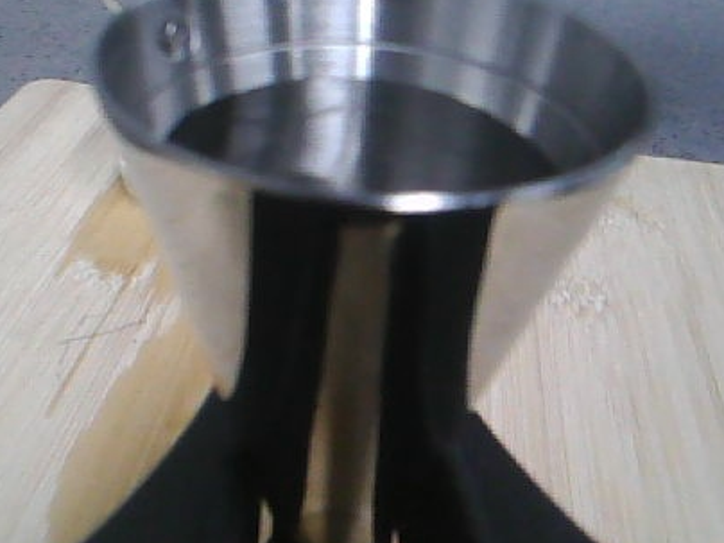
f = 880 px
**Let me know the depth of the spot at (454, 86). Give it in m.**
Somewhere near 0.095 m.

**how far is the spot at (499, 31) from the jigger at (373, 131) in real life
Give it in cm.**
Looks like 1.8 cm.

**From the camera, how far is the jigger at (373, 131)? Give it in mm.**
Around 100 mm.

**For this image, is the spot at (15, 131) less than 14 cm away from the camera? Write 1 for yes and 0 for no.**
0

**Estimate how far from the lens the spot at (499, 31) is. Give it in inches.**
The depth is 3.6 in.

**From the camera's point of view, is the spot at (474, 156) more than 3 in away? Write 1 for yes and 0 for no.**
1

